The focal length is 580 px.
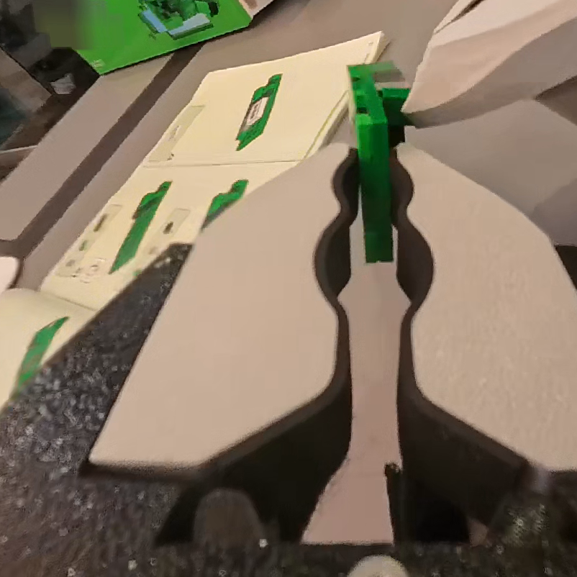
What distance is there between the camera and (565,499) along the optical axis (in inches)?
2.44

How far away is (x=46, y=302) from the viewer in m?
0.345

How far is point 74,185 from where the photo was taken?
0.478 meters

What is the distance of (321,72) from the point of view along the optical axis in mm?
336

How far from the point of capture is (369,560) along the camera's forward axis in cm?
5.6

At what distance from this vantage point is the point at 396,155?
0.116m
